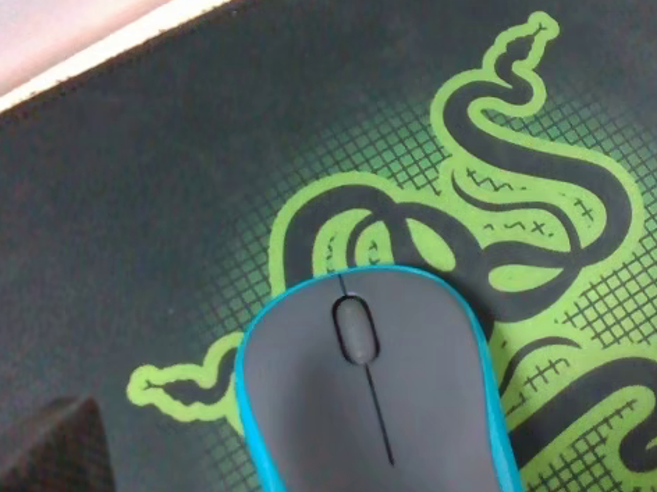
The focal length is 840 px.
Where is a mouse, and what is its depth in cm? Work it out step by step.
Pixel: (363, 380)
Opposite edges: (255, 467), (498, 404)
Span in pixels = √((498 − 255)² + (467 − 404)²) = 251 px
Real span ≈ 5.3 cm
Depth = focal length × real span / span in pixels = 840 × 5.3 / 251 = 17.7 cm
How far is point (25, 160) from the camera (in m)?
0.225
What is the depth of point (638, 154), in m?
0.234
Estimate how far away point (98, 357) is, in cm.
21.0
